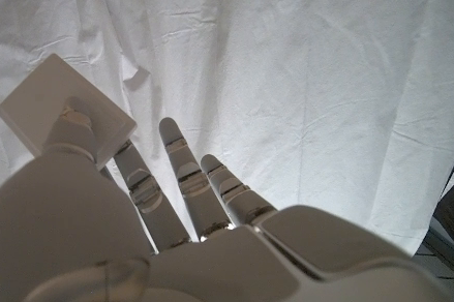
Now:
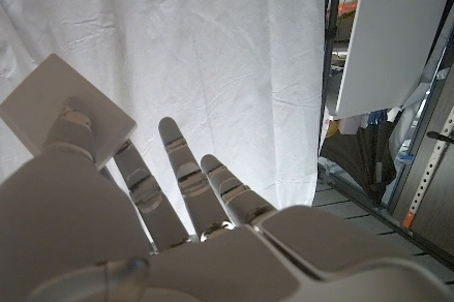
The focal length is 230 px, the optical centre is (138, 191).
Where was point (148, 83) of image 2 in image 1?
[240, 90]
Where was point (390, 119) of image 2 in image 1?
out of view
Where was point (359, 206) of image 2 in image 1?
[447, 266]
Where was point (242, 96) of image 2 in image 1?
[353, 123]
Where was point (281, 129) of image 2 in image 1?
[394, 170]
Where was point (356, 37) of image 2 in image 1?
out of view
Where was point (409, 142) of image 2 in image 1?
out of view
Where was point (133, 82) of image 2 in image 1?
[224, 87]
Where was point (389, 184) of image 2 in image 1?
out of view
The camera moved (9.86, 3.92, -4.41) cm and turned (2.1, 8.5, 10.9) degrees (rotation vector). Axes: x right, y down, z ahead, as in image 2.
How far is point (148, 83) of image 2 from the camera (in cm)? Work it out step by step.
In image 1: (240, 90)
Lens distortion: small, but non-square pixels can throw off triangulation
Depth ≈ 68.5 cm
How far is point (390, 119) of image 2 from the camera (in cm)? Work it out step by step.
In image 1: out of view, so can't triangulate
Depth ≈ 166.2 cm
